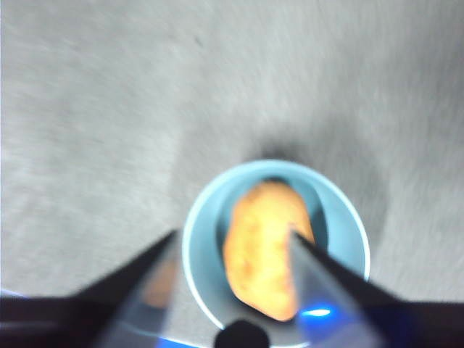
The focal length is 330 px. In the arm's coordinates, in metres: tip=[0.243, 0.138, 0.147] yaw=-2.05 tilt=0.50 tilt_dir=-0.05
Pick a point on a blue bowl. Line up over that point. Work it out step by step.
Blue bowl: at (338, 231)
Spot straight below the gripper: (263, 223)
Error right in the image ≈ 0.048 m
Error up in the image ≈ -0.006 m
Image right, in the arm's axes = (cos(yaw), sin(yaw)) = (cos(-2.05), sin(-2.05)) = (-0.461, -0.887)
Image up, in the arm's axes = (-sin(yaw), cos(yaw)) = (0.887, -0.461)
Move = error right × image right + error up × image up = 0.048 × (-0.461, -0.887) + (-0.006) × (0.887, -0.461) = (-0.027, -0.040) m
New position = tip + move = (0.243, 0.138) + (-0.027, -0.040) = (0.216, 0.098) m
Length of the move = √((-0.027)² + (-0.040)²) = 0.048 m
Already lined up (within 0.02 m)? 0.048 ≥ 0.02, so no
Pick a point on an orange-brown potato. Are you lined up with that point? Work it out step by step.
Orange-brown potato: at (271, 210)
Spot straight below the gripper: (263, 223)
Error right in the image ≈ 0.005 m
Error up in the image ≈ 0.008 m
Image right, in the arm's axes = (cos(yaw), sin(yaw)) = (cos(-2.05), sin(-2.05)) = (-0.461, -0.887)
Image up, in the arm's axes = (-sin(yaw), cos(yaw)) = (0.887, -0.461)
Move = error right × image right + error up × image up = 0.005 × (-0.461, -0.887) + 0.008 × (0.887, -0.461) = (0.005, -0.008) m
New position = tip + move = (0.243, 0.138) + (0.005, -0.008) = (0.248, 0.130) m
Length of the move = √(0.005² + (-0.008)²) = 0.009 m
Lined up (within 0.02 m)? 0.009 < 0.02, so yes
